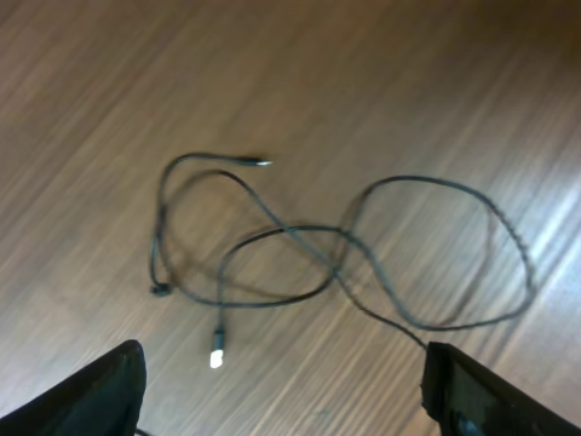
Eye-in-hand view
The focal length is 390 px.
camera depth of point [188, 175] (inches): 13.3
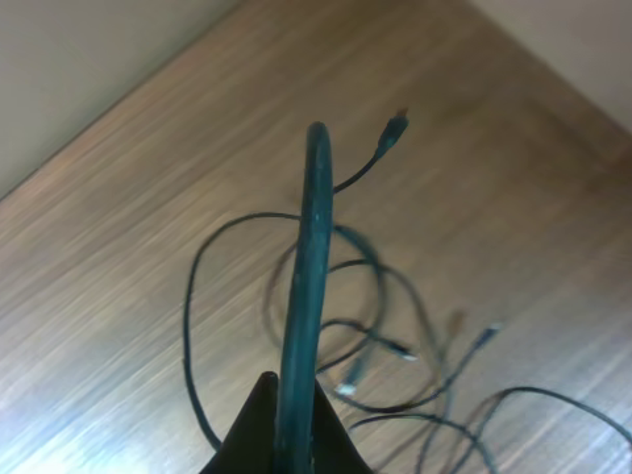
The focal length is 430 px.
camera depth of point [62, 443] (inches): 15.2
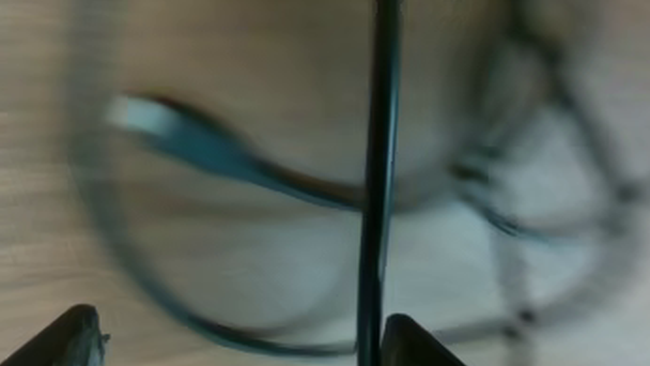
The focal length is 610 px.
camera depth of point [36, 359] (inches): 2.8
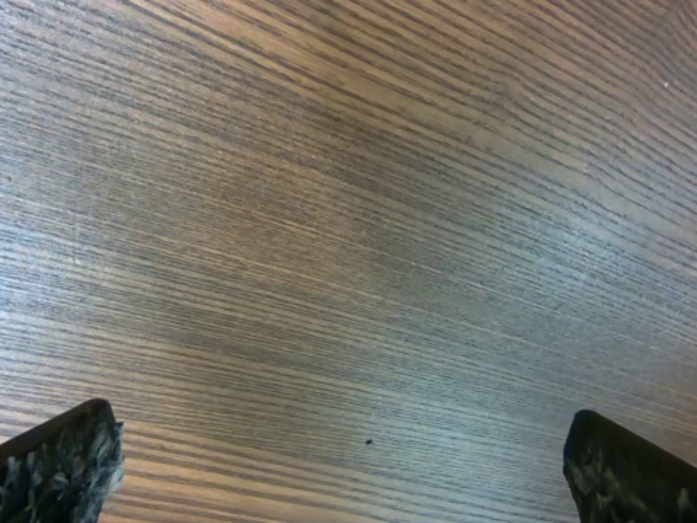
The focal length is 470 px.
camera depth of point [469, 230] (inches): 6.0
